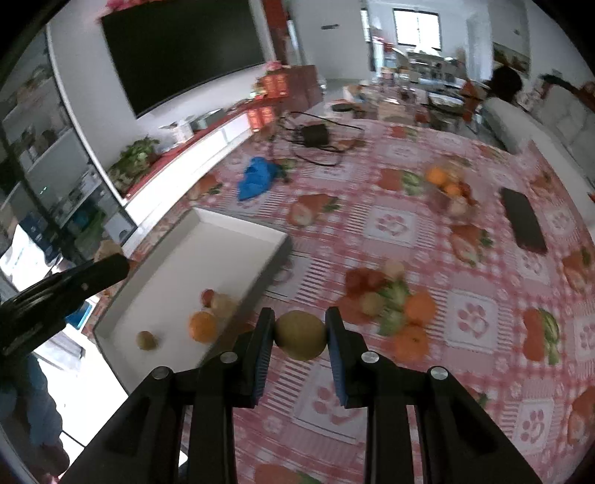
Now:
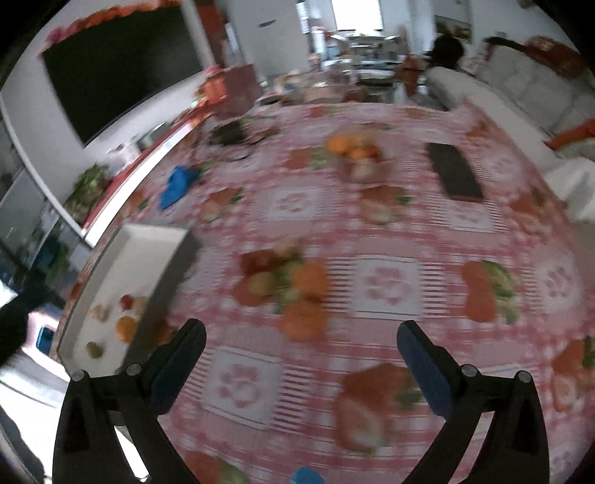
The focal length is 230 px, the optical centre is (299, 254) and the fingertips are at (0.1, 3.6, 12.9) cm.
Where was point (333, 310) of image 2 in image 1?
[431, 337]
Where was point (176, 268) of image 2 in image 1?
[271, 270]
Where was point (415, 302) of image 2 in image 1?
[492, 337]
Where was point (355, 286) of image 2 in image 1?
[448, 317]
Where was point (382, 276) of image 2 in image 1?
[469, 311]
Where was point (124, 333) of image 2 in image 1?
[202, 332]
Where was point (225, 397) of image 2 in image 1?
[319, 412]
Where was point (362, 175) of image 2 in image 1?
[458, 212]
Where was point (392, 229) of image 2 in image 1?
[477, 269]
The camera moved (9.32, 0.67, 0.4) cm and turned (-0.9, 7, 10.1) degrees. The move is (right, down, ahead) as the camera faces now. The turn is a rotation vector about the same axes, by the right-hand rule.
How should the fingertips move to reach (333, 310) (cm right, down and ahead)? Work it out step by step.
Same point in image 1: (431, 337)
Lens distortion: too large to triangulate
Depth by eye ~ 21.6 cm
Right of the camera ~ 3.3 cm
Down from the camera ~ 5.5 cm
From the fingertips = (right, down, depth) - fingertips = (3.3, 5.5, 21.6) - (0.1, 3.6, 12.9) = (3.2, 1.9, 8.7) cm
Would closing now pinch that exact spot? no
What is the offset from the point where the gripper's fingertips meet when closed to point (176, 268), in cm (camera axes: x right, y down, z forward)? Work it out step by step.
Same point in image 1: (271, 270)
Lens distortion: too large to triangulate
Depth by eye ~ 26.2 cm
Right of the camera ~ -15.7 cm
Down from the camera ~ 1.8 cm
From the fingertips = (right, down, depth) - fingertips = (-15.7, 1.8, 26.2) - (0.1, 3.6, 12.9) = (-15.8, -1.8, 13.3) cm
Would closing now pinch that exact spot? no
